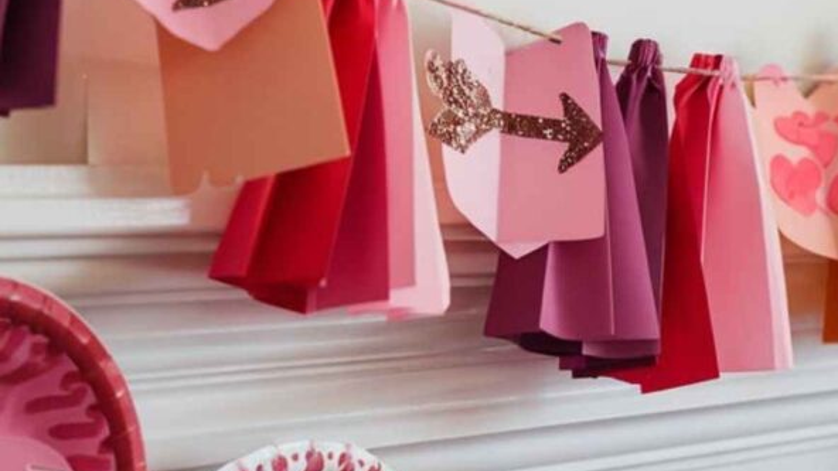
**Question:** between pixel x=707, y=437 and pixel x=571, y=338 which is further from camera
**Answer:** pixel x=707, y=437

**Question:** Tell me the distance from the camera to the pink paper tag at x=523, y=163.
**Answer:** 89 cm

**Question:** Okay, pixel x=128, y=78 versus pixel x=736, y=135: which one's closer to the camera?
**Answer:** pixel x=128, y=78

